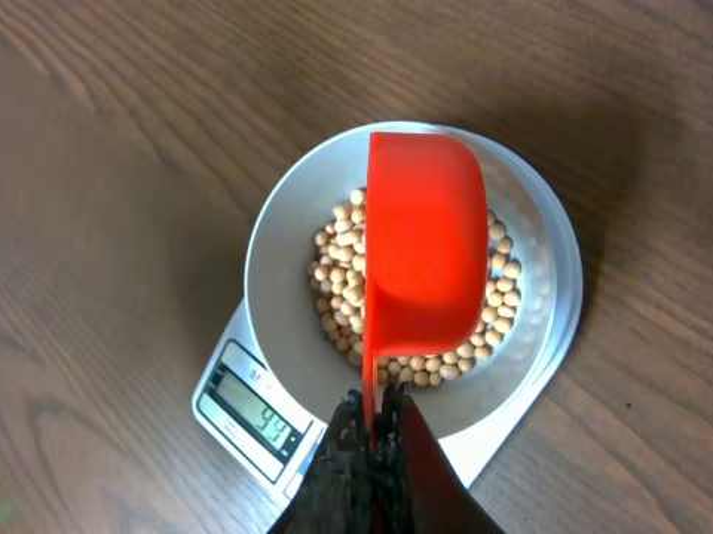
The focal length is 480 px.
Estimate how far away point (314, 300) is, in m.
0.224
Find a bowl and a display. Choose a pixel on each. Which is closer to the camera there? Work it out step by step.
Bowl: pixel (315, 373), depth ≈ 20.4 cm
Display: pixel (272, 427), depth ≈ 26.6 cm
Comparison: 20.4 < 26.6
Closer: bowl
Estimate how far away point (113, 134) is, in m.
0.343
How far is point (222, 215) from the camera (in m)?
0.306
